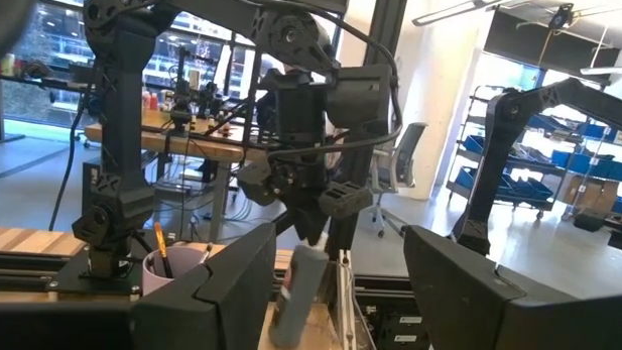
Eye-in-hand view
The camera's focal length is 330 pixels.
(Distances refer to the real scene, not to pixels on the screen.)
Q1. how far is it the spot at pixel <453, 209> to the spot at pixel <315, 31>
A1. ~463.9 cm

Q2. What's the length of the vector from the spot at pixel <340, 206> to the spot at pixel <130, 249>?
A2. ~37.1 cm

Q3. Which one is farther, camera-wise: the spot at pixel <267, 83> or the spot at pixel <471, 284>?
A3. The spot at pixel <267, 83>

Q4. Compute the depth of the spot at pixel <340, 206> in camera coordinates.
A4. ~33.8 cm

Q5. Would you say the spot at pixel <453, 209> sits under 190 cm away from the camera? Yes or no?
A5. No

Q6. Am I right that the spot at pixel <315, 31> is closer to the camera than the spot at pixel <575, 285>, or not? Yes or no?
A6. Yes

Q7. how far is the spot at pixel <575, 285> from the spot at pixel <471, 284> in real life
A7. ~372.4 cm

